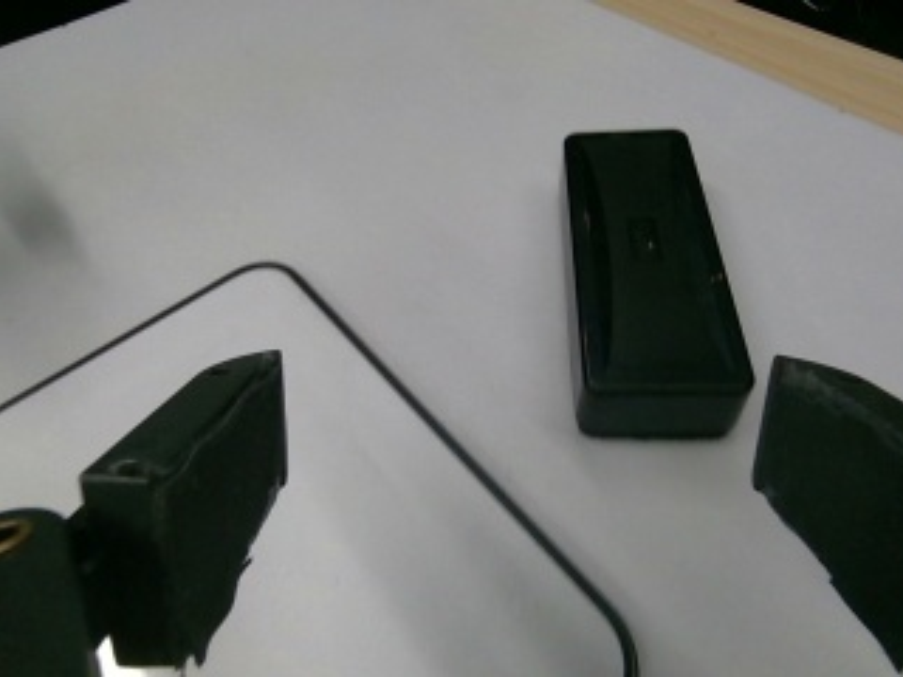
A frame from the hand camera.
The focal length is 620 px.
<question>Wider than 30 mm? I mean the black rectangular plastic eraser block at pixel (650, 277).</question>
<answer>Yes</answer>
